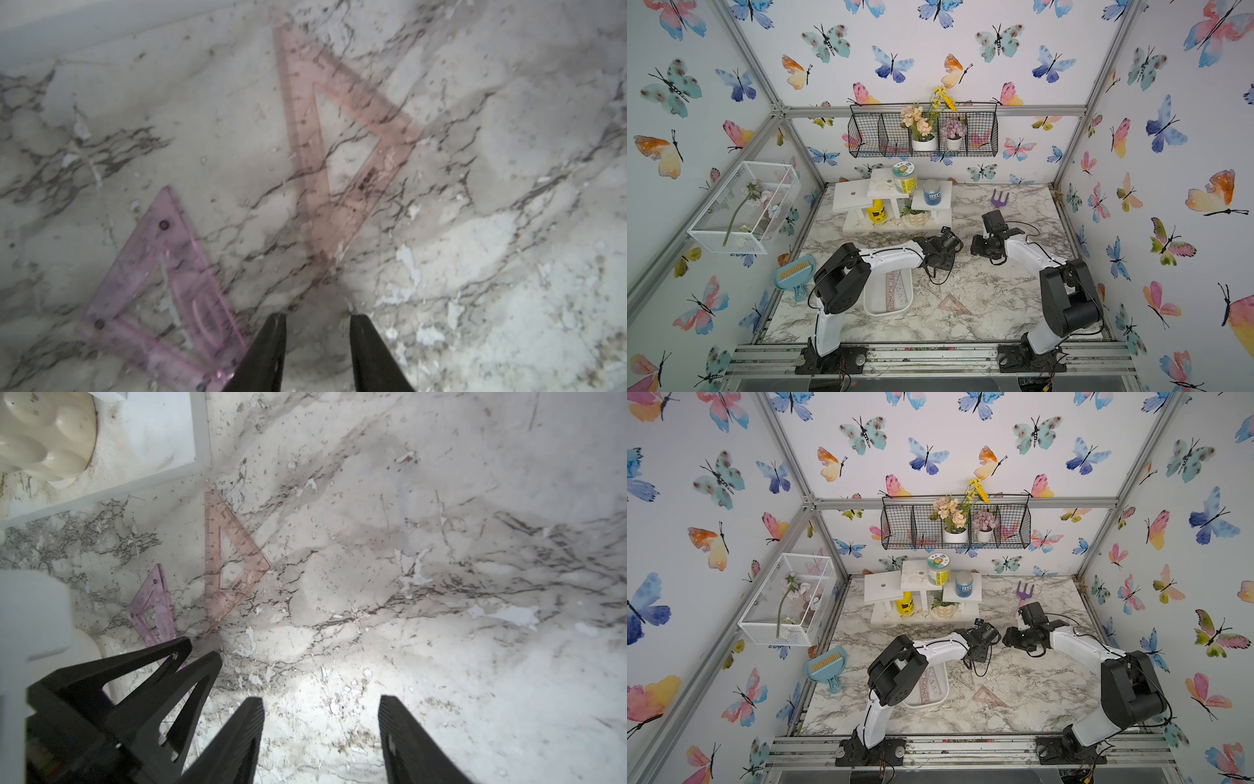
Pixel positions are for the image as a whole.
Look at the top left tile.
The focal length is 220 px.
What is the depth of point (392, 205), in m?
0.10
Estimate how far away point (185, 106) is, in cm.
9.9
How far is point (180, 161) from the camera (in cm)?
9.8
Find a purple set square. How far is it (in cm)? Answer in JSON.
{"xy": [200, 305], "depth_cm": 9.9}
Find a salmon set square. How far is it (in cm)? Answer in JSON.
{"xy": [298, 118], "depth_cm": 10.0}
